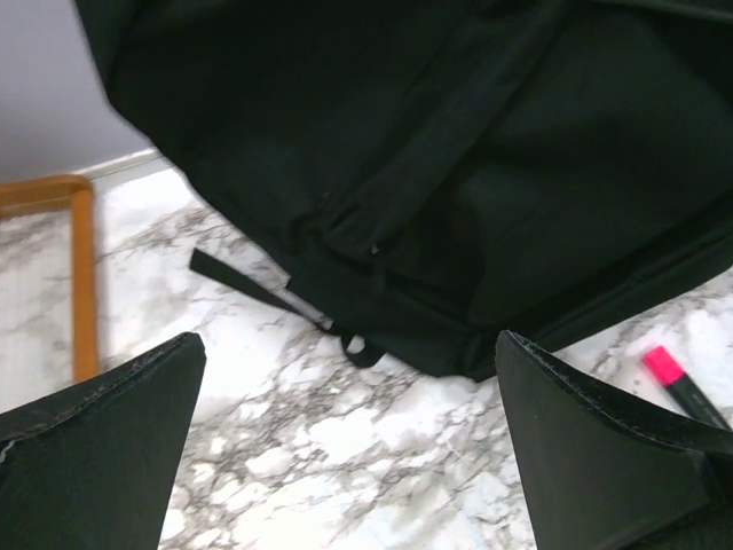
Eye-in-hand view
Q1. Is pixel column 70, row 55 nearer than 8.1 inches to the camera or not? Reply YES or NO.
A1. NO

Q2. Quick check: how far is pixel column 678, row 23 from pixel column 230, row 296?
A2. 16.1 inches

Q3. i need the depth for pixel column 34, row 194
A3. 19.5 inches

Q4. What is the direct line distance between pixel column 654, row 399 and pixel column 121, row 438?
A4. 20.1 inches

